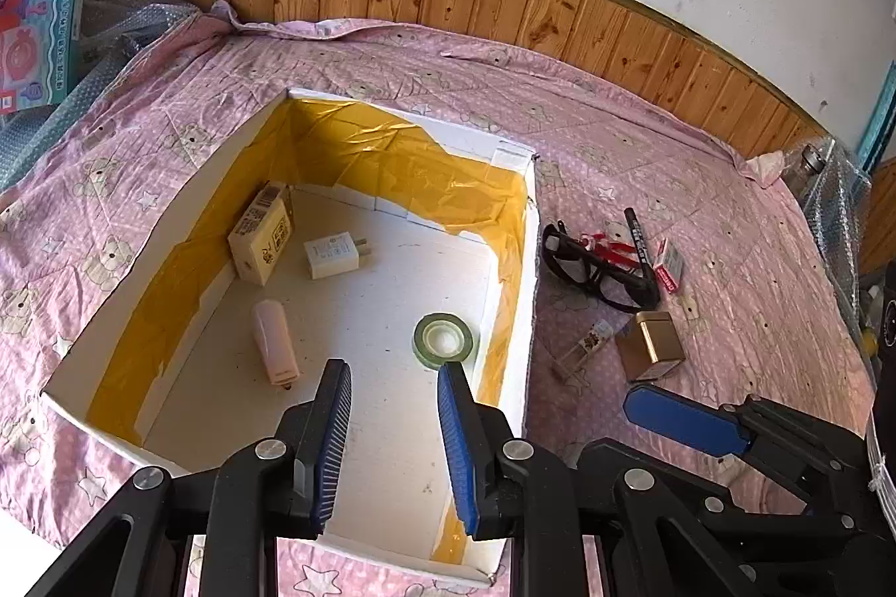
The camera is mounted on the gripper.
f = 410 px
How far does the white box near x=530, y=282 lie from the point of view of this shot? 22.1cm
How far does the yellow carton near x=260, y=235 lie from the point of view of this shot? 31.0cm
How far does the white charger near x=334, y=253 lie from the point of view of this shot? 34.3cm
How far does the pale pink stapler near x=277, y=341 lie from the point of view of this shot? 27.1cm
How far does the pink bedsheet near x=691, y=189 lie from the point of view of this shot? 55.6cm
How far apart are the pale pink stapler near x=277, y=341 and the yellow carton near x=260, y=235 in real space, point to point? 8.9cm
